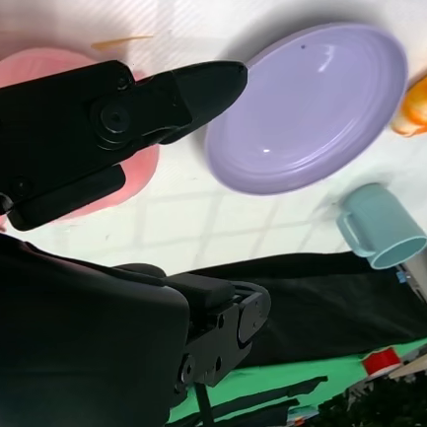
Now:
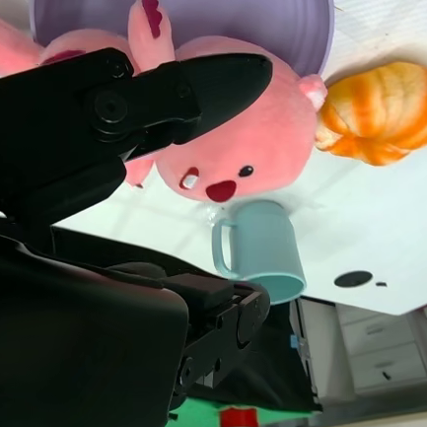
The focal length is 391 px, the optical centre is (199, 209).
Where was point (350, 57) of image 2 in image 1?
[416, 69]
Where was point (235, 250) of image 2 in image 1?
[361, 233]
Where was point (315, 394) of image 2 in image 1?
out of view
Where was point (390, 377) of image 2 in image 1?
out of view
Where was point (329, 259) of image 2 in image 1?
[424, 204]
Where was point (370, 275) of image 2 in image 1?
out of view
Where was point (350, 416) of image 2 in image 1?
out of view
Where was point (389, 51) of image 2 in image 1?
out of view
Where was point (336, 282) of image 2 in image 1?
out of view
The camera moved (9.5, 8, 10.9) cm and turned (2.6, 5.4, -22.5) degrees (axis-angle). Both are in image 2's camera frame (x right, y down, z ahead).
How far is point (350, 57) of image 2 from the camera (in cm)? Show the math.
Match in image 1: (416, 69)
Lens distortion: small
With the camera's turn undone = (416, 69) rotated by (-2.6, -5.4, 22.5) degrees = (400, 175)
Disparity in y = 175 - 57 = 118 px
Pixels from centre = 175 - 209 = -34 px
Depth = (focal length * move down - pixels from centre * move ahead) / disparity = (391 * 8 - (-34) * 10.9) / 118 = (3128 - (-370.6)) / 118 = 3498.6 / 118 = 29.6 cm
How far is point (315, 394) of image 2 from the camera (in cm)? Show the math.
Match in image 1: out of view, so can't triangulate
Depth by eye ~ 101.0 cm
